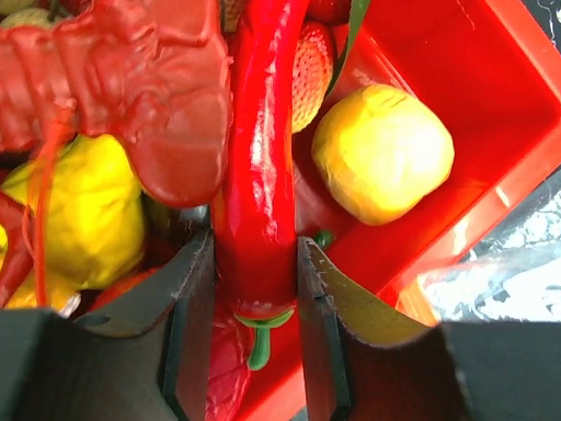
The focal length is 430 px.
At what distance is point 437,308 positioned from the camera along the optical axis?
0.507 ft

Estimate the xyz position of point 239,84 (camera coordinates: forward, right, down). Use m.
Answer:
(0.129, -0.013, -0.038)

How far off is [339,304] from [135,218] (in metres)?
0.099

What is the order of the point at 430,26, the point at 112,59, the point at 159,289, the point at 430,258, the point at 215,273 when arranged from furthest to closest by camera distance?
the point at 430,26 → the point at 430,258 → the point at 215,273 → the point at 112,59 → the point at 159,289

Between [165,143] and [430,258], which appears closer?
[165,143]

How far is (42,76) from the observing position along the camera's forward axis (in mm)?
122

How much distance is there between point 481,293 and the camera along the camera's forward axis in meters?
0.153

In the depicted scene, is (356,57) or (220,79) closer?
(220,79)

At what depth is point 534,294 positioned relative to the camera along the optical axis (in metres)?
0.155

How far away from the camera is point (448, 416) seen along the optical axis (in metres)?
0.039

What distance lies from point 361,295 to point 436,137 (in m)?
0.116

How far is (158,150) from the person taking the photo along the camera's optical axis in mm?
123

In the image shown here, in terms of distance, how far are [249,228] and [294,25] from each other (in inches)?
2.61

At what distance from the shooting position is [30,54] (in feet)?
0.392

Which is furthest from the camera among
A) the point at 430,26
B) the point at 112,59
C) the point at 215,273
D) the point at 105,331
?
the point at 430,26

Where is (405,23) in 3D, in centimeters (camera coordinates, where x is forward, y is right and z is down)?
(20.6, 6.1, -9.1)

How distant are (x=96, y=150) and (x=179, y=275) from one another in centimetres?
6.7

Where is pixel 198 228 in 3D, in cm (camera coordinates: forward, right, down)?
(16.7, -3.2, 0.7)

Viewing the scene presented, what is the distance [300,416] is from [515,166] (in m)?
0.169

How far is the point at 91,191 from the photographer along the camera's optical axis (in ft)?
0.469

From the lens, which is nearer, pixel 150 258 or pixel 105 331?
pixel 105 331

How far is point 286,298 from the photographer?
13.8 centimetres

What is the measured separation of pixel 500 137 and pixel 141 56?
0.524 feet
